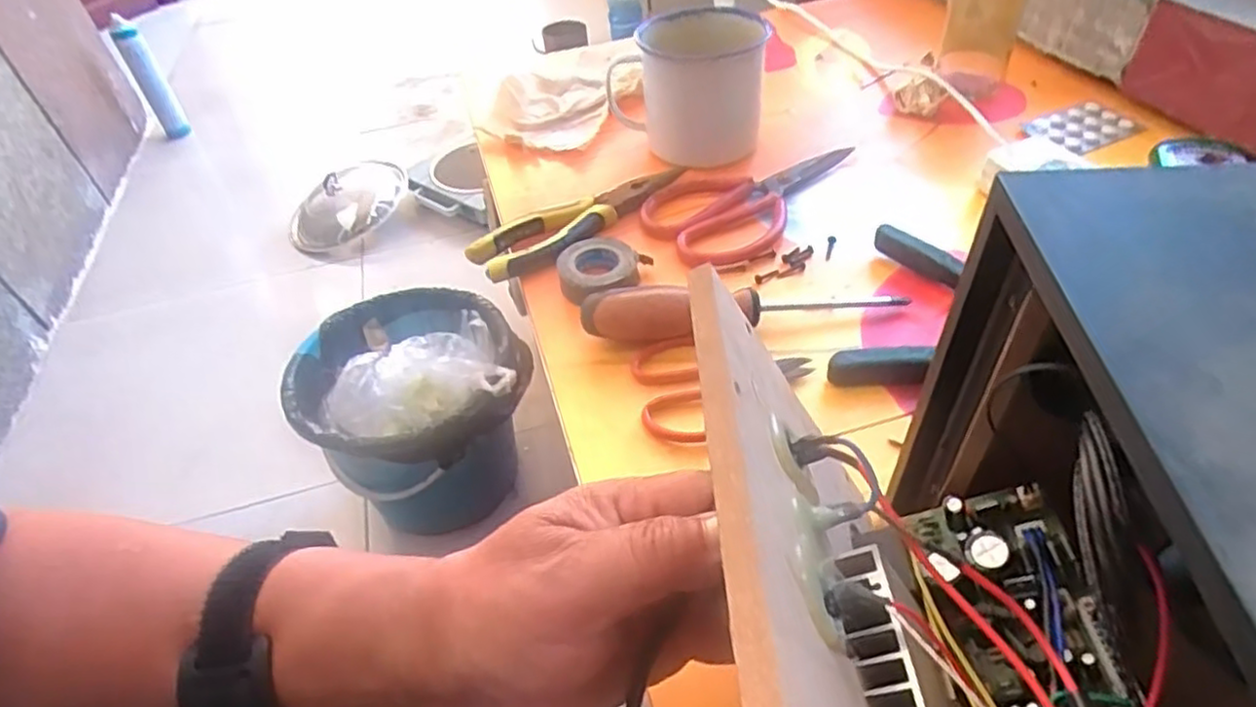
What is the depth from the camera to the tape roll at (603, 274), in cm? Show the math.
Opposite edges: (559, 281), (639, 255)
Physical size across the line of sight ≈ 5.9 cm
Apparent size = √((639 - 559)² + (281 - 255)²) = 84 px
Focal length ≈ 700 px
Distance from the camera = focal length · physical size / apparent size = 700 · 5.9 / 84 = 49.2 cm
